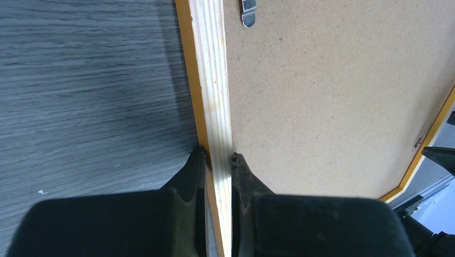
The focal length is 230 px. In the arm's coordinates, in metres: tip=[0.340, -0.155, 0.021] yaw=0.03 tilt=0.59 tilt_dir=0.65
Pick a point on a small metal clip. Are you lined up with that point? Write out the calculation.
Small metal clip: at (248, 16)
Going straight down, the gripper lands at: (222, 157)
Gap right in the image ~ 0.017 m
Gap up in the image ~ 0.082 m
Image right, in the arm's axes = (cos(yaw), sin(yaw)) = (cos(0.03), sin(0.03)) = (1.000, 0.030)
Image up, in the arm's axes = (-sin(yaw), cos(yaw)) = (-0.030, 1.000)
Move = gap right * image right + gap up * image up = 0.017 * (1.000, 0.030) + 0.082 * (-0.030, 1.000) = (0.015, 0.083) m
Goal = tip + move = (0.340, -0.155) + (0.015, 0.083) = (0.355, -0.072) m
Length of the move = sqrt(0.015**2 + 0.083**2) = 0.084 m
Lined up (within 0.02 m)? 0.084 >= 0.02, so no
